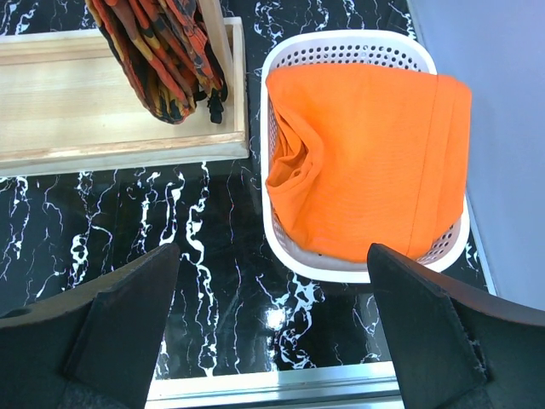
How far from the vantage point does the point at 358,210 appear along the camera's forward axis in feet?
1.390

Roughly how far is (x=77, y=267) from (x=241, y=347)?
0.853 feet

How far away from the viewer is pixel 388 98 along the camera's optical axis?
16.58 inches

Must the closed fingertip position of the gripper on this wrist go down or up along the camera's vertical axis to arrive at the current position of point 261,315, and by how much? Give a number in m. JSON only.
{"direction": "down", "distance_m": 0.123}

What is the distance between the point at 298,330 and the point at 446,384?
371 mm

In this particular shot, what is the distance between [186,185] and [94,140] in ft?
0.571

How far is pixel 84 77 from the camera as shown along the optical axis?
57.2cm

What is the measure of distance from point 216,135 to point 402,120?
249mm

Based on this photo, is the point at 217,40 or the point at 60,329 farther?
the point at 217,40

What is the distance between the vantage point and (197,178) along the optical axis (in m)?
0.509

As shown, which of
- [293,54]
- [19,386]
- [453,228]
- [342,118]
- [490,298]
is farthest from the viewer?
[293,54]

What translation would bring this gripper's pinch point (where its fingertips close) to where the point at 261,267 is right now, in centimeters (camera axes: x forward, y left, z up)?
(31.3, 1.8, -6.2)

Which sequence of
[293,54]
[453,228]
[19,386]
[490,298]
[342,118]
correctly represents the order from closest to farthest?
[19,386] → [490,298] → [453,228] → [342,118] → [293,54]

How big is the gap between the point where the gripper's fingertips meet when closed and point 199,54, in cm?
25.2

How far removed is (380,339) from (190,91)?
0.389 meters

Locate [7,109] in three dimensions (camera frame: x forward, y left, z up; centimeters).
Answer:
(55.7, 45.4, 16.7)

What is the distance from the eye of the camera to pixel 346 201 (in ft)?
1.408

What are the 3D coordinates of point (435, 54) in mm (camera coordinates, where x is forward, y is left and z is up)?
(571, -277, 267)

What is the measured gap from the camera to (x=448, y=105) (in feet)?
1.272

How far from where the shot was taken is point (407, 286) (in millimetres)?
105

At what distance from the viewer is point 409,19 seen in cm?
60.2

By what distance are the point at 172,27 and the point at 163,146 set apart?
0.200 metres

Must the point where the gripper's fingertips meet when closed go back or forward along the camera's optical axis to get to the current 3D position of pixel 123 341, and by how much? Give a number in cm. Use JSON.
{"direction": "back", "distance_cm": 5.2}

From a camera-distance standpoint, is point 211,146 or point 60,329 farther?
point 211,146

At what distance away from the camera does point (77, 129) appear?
539mm

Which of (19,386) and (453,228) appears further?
(453,228)

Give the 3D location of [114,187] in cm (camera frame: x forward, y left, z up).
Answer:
(50.9, 24.8, 3.1)
